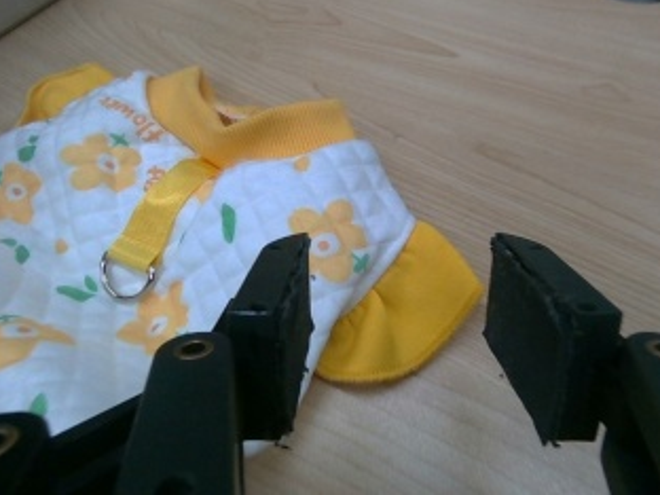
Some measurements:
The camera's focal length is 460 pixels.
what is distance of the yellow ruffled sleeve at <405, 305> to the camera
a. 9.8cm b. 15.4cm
b. 15.4cm
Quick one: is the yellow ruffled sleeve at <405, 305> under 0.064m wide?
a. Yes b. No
a. Yes
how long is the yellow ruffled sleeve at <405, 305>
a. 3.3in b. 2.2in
b. 2.2in
